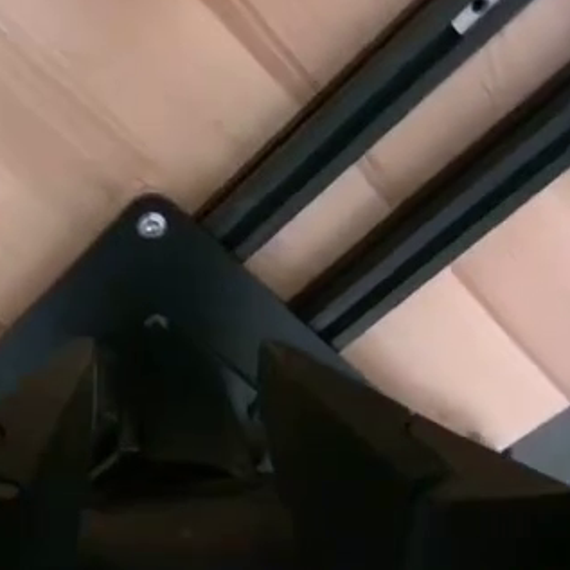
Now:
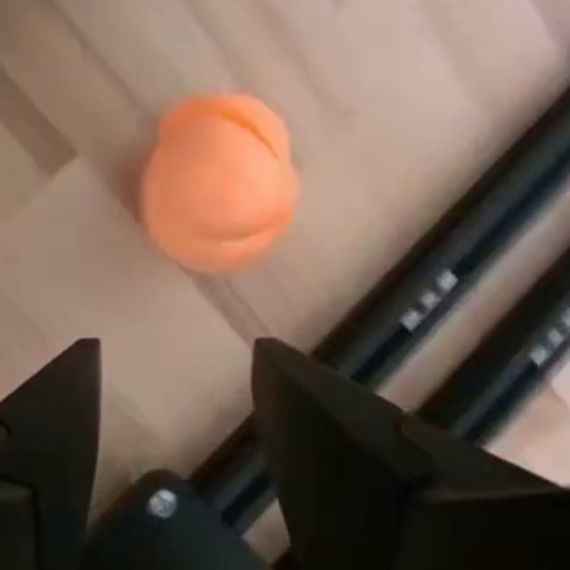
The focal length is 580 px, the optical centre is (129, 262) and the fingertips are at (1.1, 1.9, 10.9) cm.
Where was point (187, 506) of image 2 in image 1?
[182, 231]
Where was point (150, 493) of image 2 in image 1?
[139, 215]
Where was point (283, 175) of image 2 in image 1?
out of view
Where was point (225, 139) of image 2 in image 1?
out of view
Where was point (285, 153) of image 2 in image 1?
out of view
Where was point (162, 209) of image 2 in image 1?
out of view
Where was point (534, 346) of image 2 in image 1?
out of view
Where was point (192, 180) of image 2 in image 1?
out of view
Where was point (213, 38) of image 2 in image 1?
out of view
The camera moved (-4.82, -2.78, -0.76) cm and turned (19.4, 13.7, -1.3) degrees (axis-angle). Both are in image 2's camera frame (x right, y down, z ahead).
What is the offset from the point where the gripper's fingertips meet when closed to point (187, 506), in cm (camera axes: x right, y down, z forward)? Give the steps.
Match in image 1: (182, 231)
Lens distortion: small
Corrected for the turn = (182, 231) rotated by (-19.4, -13.7, 1.3) degrees = (39, 433)
Parallax in x = 39 - 187 = -148 px
Pixels from centre = 39 - 129 = -90 px
Depth = (focal length × move right - pixels from centre × move ahead) / parallax = (580 × (-4.82) - (-90) × (-0.76)) / (-148) = (-2795.6 - 68.4) / (-148) = -2864 / (-148) = 19.4 cm
Right of the camera = (x - centre x) × depth / focal length = (187 - 129) × 19.4 / 580 = 1.9 cm
Down from the camera = (y - centre y) × depth / focal length = (506 - 262) × 19.4 / 580 = 8.2 cm
From the fingertips = (right, down, depth) - fingertips = (1.9, 8.2, 19.4) - (1.1, 1.9, 10.9) = (0.8, 6.3, 8.5) cm
Between the fingers? no
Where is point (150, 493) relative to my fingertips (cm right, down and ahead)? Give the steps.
Match in image 1: (139, 215)
Lens distortion: small
Corrected for the turn = (139, 215) rotated by (-19.4, -13.7, 1.3) degrees = (-6, 416)
Parallax in x = -6 - 150 = -156 px
Pixels from centre = -6 - 129 = -135 px
Depth = (focal length × move right - pixels from centre × move ahead) / parallax = (580 × (-4.82) - (-135) × (-0.76)) / (-156) = (-2795.6 - 102.6) / (-156) = -2898.2 / (-156) = 18.6 cm
Right of the camera = (x - centre x) × depth / focal length = (150 - 129) × 18.6 / 580 = 0.7 cm
Down from the camera = (y - centre y) × depth / focal length = (493 - 262) × 18.6 / 580 = 7.4 cm
From the fingertips = (right, down, depth) - fingertips = (0.7, 7.4, 18.6) - (1.1, 1.9, 10.9) = (-0.4, 5.5, 7.7) cm
Between the fingers? no
